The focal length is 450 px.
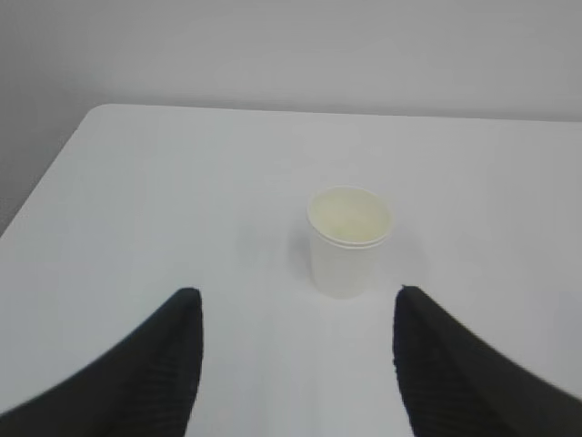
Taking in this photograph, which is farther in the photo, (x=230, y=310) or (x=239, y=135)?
(x=239, y=135)

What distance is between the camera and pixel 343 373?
35.8 centimetres

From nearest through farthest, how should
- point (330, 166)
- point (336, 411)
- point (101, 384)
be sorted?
point (101, 384) → point (336, 411) → point (330, 166)

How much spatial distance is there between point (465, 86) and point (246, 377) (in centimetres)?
51.5

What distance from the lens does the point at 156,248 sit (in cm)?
45.2

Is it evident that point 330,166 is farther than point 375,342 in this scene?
Yes

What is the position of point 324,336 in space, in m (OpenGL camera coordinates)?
(0.028, -0.114, -0.384)

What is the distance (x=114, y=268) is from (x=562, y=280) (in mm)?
433

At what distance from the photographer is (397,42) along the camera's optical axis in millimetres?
609

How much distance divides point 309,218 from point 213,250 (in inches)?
5.09

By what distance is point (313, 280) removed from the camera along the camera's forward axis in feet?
1.404

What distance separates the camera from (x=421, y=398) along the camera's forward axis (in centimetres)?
9.8

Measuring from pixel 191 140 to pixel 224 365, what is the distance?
33.3cm

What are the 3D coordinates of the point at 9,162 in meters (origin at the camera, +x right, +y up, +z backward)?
(-0.461, 0.067, -0.739)

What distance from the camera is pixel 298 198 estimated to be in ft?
1.706

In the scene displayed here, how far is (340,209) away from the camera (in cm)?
40.7

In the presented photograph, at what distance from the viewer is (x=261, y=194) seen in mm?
524
